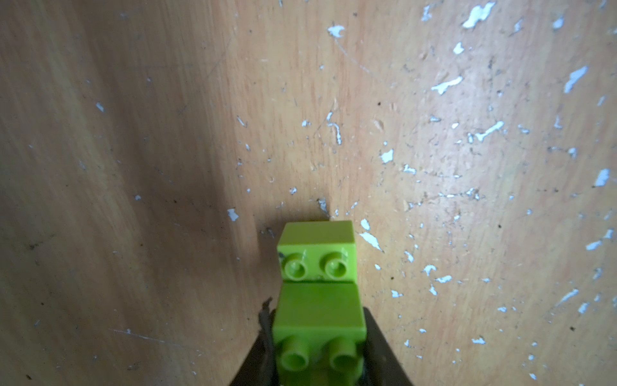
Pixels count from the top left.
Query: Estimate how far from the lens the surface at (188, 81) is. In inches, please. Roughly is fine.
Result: 4 inches
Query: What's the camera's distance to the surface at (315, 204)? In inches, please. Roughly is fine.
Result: 5 inches
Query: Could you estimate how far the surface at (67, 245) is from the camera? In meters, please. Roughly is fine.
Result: 0.14 meters
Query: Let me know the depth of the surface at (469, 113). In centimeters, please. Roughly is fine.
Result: 10 centimeters
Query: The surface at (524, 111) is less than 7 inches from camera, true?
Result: Yes
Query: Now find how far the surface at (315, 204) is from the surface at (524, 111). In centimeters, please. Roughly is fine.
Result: 10 centimeters
